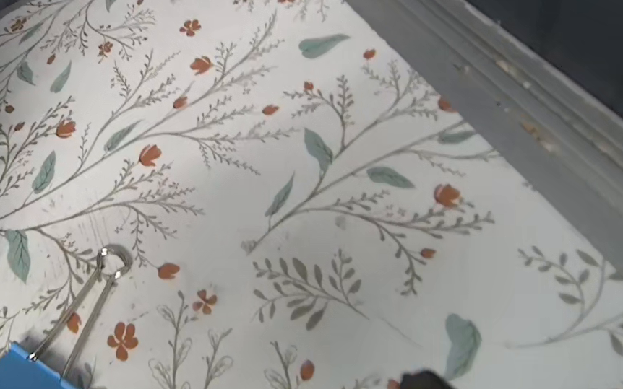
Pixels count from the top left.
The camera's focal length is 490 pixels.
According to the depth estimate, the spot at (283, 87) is 313 millimeters from the camera.
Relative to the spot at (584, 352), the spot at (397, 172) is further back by 42 millimeters.
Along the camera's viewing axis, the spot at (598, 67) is 317 millimeters out.
